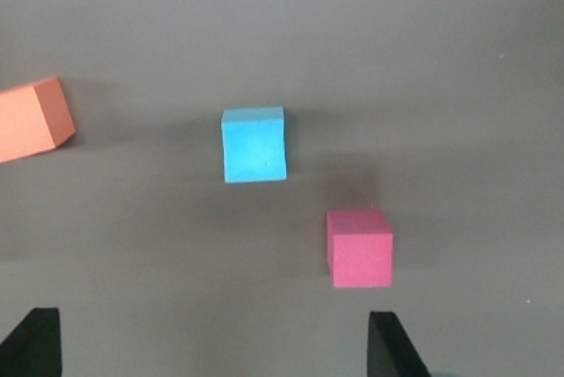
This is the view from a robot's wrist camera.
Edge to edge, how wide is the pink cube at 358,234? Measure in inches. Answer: I'd put it at 2.5 inches.
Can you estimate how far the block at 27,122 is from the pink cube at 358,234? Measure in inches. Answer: About 13.2 inches, straight-line.
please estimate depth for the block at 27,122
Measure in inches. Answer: Depth: 19.4 inches.
